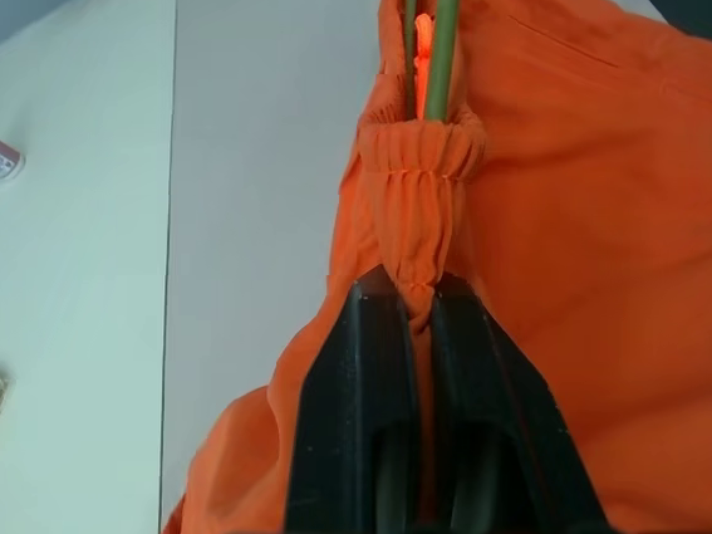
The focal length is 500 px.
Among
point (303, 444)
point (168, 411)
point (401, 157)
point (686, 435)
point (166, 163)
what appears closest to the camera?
point (303, 444)

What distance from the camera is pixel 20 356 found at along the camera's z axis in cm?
40.1

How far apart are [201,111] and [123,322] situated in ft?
0.64

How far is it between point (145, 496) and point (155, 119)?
1.078ft

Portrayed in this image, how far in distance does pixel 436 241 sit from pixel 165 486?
0.929 feet

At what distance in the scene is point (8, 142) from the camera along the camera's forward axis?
1.894 ft

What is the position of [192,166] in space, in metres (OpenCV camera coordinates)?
(-0.136, -0.083, 0.408)

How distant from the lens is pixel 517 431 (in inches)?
2.43

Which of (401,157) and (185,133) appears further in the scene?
(185,133)

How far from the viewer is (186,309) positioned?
1.131 feet

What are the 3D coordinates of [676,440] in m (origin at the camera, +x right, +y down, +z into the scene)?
(0.116, 0.063, 0.178)

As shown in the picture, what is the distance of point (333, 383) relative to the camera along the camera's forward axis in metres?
0.07

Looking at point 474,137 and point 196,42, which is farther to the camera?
point 196,42

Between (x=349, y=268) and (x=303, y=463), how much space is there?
44mm

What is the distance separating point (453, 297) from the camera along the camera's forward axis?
0.250ft

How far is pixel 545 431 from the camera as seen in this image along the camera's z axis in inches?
2.49

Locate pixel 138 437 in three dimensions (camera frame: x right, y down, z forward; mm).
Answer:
(-139, 110, 317)

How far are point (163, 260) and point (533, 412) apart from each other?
13.92 inches

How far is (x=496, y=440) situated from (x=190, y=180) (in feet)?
1.26

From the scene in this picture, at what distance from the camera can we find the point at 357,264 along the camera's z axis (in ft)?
0.31

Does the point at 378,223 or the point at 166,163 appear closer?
the point at 378,223

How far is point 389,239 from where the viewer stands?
81 mm

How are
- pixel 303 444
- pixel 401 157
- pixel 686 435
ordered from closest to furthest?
pixel 303 444 < pixel 401 157 < pixel 686 435
